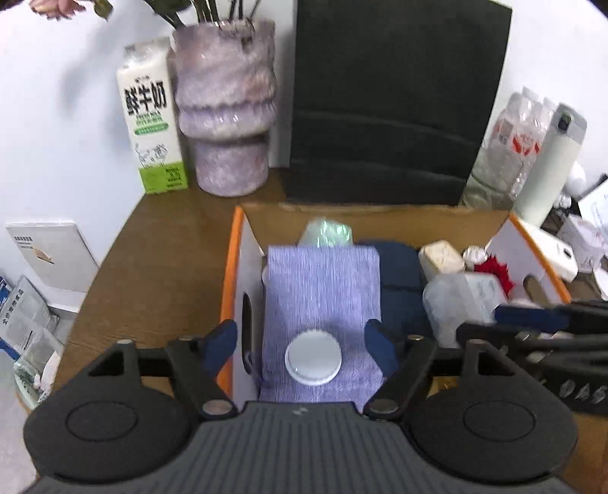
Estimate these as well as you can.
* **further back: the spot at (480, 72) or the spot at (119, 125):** the spot at (119, 125)
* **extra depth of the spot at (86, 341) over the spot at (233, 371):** 5.9 cm
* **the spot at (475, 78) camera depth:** 24.2 cm
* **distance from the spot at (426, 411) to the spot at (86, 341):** 30.3 cm
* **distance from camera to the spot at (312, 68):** 26.1 cm
